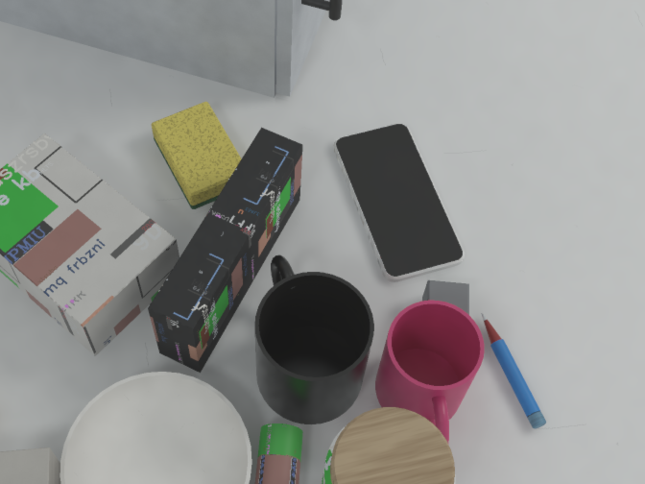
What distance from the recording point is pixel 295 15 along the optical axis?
32.32 inches

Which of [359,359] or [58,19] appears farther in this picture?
[58,19]

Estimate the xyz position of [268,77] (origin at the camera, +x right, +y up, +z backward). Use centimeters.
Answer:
(-5.1, 15.4, -88.6)

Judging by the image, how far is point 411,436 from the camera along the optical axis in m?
0.609

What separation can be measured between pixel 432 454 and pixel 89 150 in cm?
44.7

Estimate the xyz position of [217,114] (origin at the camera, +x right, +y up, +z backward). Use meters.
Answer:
(-0.100, 0.121, -0.897)

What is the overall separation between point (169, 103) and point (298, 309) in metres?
0.265

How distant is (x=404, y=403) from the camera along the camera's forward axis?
72.0 cm

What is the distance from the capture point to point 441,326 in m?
0.743

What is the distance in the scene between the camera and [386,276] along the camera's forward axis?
0.816m

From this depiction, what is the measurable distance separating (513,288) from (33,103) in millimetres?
477

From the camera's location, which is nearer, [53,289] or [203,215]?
[53,289]

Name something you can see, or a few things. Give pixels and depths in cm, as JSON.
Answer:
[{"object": "box", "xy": [227, 251], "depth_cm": 72.7}, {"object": "mug", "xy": [429, 358], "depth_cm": 78.3}]

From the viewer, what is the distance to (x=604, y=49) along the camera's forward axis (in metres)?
0.957

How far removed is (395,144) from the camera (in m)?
0.880

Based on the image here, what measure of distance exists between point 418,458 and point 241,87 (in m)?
0.443

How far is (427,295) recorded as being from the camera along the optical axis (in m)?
0.779

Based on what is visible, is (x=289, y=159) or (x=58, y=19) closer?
(x=289, y=159)
